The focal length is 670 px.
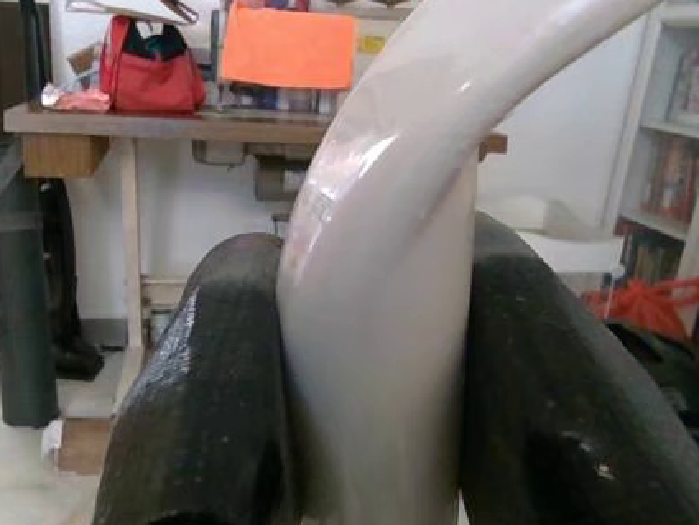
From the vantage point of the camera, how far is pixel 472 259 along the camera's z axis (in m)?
0.068

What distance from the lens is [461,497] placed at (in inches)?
2.99

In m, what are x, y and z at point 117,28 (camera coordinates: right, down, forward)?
(-0.452, -0.457, 1.261)

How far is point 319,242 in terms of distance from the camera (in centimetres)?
6.4

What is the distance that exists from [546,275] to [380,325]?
22mm

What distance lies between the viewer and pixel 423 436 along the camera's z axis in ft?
0.234

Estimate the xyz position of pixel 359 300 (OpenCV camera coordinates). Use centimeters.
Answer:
(0.1, 0.3, 6.3)

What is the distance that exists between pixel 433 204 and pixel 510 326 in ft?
0.052

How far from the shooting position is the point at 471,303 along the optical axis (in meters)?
0.073

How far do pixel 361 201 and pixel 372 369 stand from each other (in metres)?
0.017

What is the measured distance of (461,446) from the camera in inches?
2.91

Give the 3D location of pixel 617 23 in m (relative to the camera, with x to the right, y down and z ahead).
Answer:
(0.028, -0.025, 0.075)

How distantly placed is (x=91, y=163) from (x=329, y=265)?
4.148 feet

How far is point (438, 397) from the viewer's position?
2.75 inches

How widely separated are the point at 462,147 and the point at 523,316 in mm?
19

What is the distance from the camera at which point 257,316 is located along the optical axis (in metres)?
0.069

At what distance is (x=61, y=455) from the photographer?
1.257 m
